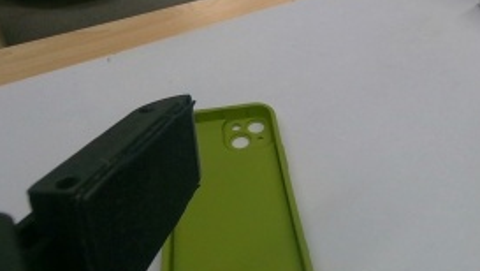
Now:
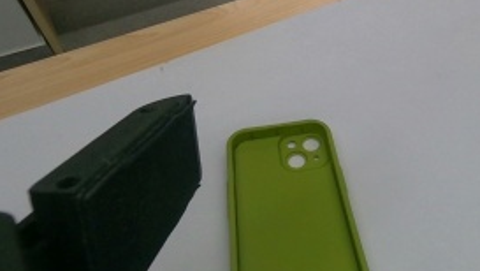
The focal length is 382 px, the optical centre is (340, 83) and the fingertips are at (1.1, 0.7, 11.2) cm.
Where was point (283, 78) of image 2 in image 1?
[233, 68]
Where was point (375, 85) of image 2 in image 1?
[323, 75]
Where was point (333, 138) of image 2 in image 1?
[277, 120]
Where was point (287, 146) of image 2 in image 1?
[231, 129]
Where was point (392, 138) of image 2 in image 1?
[337, 122]
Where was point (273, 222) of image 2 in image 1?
[212, 198]
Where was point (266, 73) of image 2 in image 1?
[216, 63]
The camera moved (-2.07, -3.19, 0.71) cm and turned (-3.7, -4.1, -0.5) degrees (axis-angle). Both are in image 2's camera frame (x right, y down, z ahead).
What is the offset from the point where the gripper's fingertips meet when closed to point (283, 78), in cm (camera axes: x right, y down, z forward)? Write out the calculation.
In image 1: (233, 68)
Lens distortion: small
Without the rotation = (233, 68) rotated by (3.7, 4.1, 0.5) degrees = (262, 43)
Parallax in y = 43 - 78 = -35 px
Pixels from centre = 43 - 83 = -40 px
Depth = (focal length * move down - pixels from centre * move ahead) / parallax = (382 * (-3.19) - (-40) * 0.71) / (-35) = (-1218.58 - (-28.4)) / (-35) = -1190.18 / (-35) = 34.0 cm
Right of the camera = (x - centre x) * depth / focal length = (283 - 340) * 34.0 / 382 = -5.1 cm
Down from the camera = (y - centre y) * depth / focal length = (78 - 83) * 34.0 / 382 = -0.4 cm
Offset = (right, down, depth) - fingertips = (-5.1, -0.4, 34.0) - (1.1, 0.7, 11.2) = (-6.2, -1.1, 22.8) cm
Would the fingertips close on that exact spot? no
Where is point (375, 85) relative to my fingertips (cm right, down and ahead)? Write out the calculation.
In image 1: (323, 75)
Lens distortion: small
Without the rotation = (323, 75) rotated by (3.7, 4.1, 0.5) degrees = (351, 50)
Parallax in y = 50 - 85 = -35 px
Pixels from centre = 50 - 83 = -33 px
Depth = (focal length * move down - pixels from centre * move ahead) / parallax = (382 * (-3.19) - (-33) * 0.71) / (-35) = (-1218.58 - (-23.43)) / (-35) = -1195.15 / (-35) = 34.1 cm
Right of the camera = (x - centre x) * depth / focal length = (375 - 340) * 34.1 / 382 = 3.1 cm
Down from the camera = (y - centre y) * depth / focal length = (85 - 83) * 34.1 / 382 = 0.2 cm
Offset = (right, down, depth) - fingertips = (3.1, 0.2, 34.1) - (1.1, 0.7, 11.2) = (2.0, -0.5, 22.9) cm
Would the fingertips close on that exact spot? no
